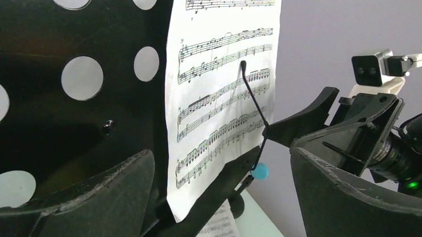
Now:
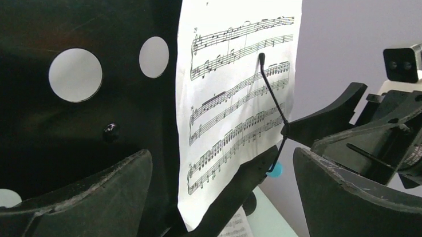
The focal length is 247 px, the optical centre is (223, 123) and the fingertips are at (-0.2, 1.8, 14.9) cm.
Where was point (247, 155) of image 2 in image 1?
[232, 155]
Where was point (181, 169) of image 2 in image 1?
[170, 164]
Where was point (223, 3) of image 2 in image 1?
[207, 18]
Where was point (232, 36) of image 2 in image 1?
[215, 45]
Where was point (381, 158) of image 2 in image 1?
[353, 154]
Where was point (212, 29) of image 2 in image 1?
[196, 40]
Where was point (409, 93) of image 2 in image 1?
[375, 95]
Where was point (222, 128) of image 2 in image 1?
[207, 128]
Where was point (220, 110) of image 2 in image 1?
[205, 111]
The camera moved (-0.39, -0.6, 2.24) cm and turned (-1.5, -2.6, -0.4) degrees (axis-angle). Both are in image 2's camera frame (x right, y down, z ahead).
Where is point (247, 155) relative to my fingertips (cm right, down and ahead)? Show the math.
Same point in image 1: (232, 155)
Lens distortion: small
Corrected for the turn = (232, 155) rotated by (1.5, 2.6, 0.4) degrees = (243, 149)
Shift in y = 149 − 155 = -6 px, too small to triangulate
Depth ≈ 28.7 cm
Right of the camera = (x − centre x) × depth ÷ focal length = (247 − 223) × 28.7 ÷ 247 = 2.8 cm
Down from the camera = (y − centre y) × depth ÷ focal length = (155 − 123) × 28.7 ÷ 247 = 3.7 cm
Offset = (right, down, depth) − fingertips = (2.8, 3.7, 28.7) − (-0.2, 1.8, 14.9) = (3.0, 1.9, 13.8) cm
Would closing now pinch that exact spot? no
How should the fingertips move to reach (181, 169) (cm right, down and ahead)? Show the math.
Same point in image 1: (170, 164)
Lens distortion: small
Corrected for the turn = (170, 164) rotated by (1.5, 2.6, 0.4) degrees = (182, 157)
Shift in y = 157 − 169 = -12 px
Pixels from centre = 157 − 123 = 34 px
Depth = (focal length × move down − pixels from centre × move ahead) ÷ shift = (247 × (-0.6) − 34 × 2.24) ÷ (-12) = (-148.2 − 76.16) ÷ (-12) = -224.36 ÷ (-12) = 18.7 cm
Right of the camera = (x − centre x) × depth ÷ focal length = (181 − 223) × 18.7 ÷ 247 = -3.2 cm
Down from the camera = (y − centre y) × depth ÷ focal length = (169 − 123) × 18.7 ÷ 247 = 3.5 cm
Offset = (right, down, depth) − fingertips = (-3.2, 3.5, 18.7) − (-0.2, 1.8, 14.9) = (-3.0, 1.7, 3.8) cm
Would closing now pinch that exact spot? no
